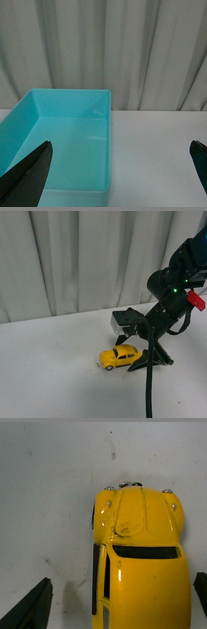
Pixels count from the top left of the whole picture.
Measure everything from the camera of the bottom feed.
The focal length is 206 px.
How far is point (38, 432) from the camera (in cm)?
13.9
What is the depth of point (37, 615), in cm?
8.3
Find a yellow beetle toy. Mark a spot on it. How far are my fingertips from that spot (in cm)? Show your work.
Where the fingertips would meet: pixel (114, 579), depth ≈ 10.0 cm
Yellow beetle toy: pixel (141, 578), depth ≈ 8.6 cm
Ahead = object depth − fingertip depth = 8.6 − 10.0 = -1.4 cm
Right of the fingertips ≈ 1.1 cm
Down from the fingertips ≈ -0.4 cm
Total distance = √(ahead² + right² + down²) = √((-1.4)² + 1.1² + (-0.4)²) = 1.8 cm
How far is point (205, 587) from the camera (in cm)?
8.3
